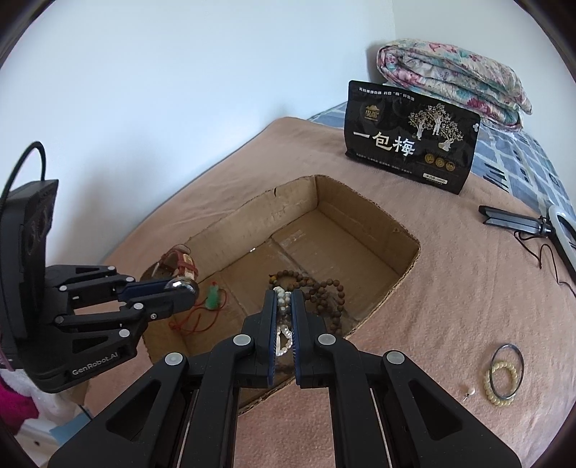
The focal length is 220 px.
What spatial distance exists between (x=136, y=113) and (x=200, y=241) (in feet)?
0.91

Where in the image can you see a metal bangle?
[518,356]

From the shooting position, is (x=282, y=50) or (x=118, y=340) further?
(x=282, y=50)

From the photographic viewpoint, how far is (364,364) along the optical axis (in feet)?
0.21

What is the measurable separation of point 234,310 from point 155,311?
108 mm

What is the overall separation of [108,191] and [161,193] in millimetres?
115

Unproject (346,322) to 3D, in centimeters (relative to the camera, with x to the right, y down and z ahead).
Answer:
(6.1, 8.1, 20.0)

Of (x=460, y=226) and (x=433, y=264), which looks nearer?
(x=433, y=264)

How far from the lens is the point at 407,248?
0.19 meters

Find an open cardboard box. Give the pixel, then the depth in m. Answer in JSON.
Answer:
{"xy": [381, 212], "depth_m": 0.211}

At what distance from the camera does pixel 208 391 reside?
49 millimetres

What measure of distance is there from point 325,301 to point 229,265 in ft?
0.42

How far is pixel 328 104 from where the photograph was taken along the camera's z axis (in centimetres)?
65.8

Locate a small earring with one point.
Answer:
(468,392)

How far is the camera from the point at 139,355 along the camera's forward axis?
0.20 meters

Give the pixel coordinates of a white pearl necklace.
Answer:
(288,343)

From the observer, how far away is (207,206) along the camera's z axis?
1.165 ft

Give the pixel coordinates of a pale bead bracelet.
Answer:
(502, 381)

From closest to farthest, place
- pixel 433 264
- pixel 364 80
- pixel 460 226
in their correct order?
pixel 433 264, pixel 460 226, pixel 364 80

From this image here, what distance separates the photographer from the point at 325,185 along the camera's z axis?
0.873ft

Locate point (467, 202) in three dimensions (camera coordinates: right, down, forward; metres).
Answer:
(0.316, -0.063, 0.280)

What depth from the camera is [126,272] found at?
11.59 inches

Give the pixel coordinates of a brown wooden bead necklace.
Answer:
[324,292]
